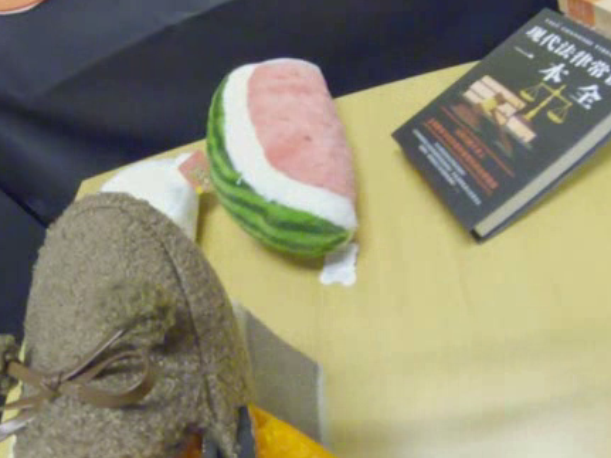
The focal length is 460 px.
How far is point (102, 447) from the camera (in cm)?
10.5
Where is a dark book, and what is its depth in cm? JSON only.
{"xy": [537, 107], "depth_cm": 38.7}
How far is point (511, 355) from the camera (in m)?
0.325
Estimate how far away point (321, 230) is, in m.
0.427
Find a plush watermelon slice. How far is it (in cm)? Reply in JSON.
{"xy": [279, 152], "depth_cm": 44.5}
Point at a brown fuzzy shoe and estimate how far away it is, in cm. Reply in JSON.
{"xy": [109, 369], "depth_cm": 12.7}
